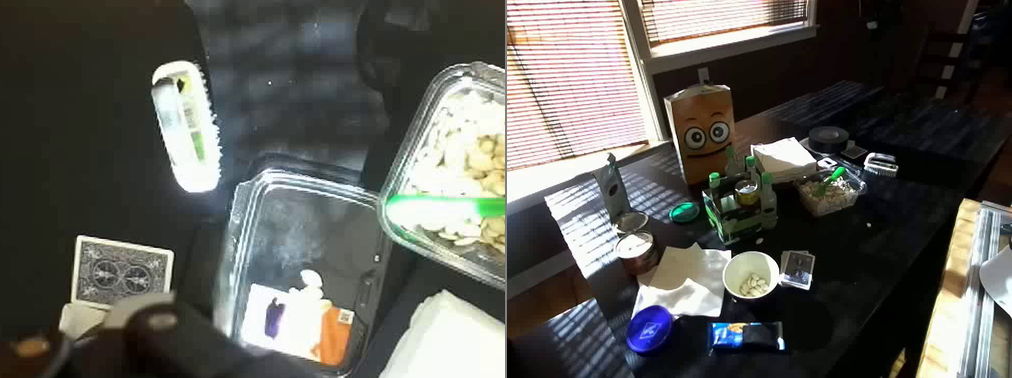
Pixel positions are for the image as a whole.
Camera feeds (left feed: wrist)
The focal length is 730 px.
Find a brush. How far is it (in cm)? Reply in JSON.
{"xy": [186, 128], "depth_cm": 53.9}
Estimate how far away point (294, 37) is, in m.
0.598
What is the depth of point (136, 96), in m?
0.625
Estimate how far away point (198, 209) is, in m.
0.628
